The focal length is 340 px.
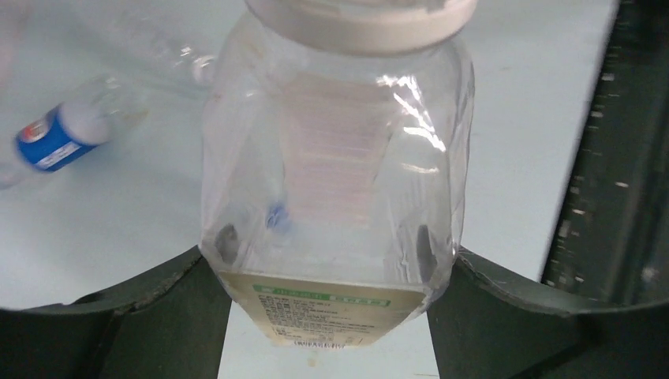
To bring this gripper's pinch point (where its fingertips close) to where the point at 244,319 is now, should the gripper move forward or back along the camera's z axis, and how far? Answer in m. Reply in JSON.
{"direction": "forward", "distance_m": 0.194}

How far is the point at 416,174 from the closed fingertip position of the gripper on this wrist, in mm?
227

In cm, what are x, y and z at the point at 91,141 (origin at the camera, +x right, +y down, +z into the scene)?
(-27.7, -5.5, 38.0)

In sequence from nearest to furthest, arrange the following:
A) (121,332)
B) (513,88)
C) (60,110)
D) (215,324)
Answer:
(121,332) → (215,324) → (513,88) → (60,110)

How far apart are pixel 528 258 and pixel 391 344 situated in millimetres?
141

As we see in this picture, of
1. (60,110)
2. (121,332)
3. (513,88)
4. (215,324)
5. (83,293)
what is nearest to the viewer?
(121,332)

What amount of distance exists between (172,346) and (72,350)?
0.029m

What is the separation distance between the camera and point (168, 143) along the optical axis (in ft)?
1.281

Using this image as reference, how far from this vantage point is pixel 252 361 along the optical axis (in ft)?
1.102

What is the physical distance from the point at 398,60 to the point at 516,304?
0.356 m

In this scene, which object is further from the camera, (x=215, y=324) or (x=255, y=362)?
(x=255, y=362)

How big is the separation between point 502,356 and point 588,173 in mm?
277

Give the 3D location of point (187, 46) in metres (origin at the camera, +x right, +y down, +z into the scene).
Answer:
(-0.177, -0.170, 0.400)

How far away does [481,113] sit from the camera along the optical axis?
1.013 feet

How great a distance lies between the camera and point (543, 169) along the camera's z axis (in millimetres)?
291

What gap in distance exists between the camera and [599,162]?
0.914ft

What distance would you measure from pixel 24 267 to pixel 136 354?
0.511 m

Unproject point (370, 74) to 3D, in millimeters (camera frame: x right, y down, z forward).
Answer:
(37, -129, 378)

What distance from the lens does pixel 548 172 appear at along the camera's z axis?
0.289 m

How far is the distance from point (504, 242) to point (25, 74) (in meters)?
0.638

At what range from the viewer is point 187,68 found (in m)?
0.396

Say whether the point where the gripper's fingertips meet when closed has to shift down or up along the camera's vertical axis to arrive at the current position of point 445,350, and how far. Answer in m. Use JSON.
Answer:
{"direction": "down", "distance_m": 0.034}

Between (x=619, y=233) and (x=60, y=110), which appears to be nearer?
(x=619, y=233)

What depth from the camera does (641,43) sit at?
0.921 feet

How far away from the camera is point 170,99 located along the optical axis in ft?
1.302

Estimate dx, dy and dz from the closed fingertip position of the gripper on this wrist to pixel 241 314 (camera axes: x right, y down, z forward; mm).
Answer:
(-94, 109, 195)

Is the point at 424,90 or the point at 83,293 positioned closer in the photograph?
the point at 424,90
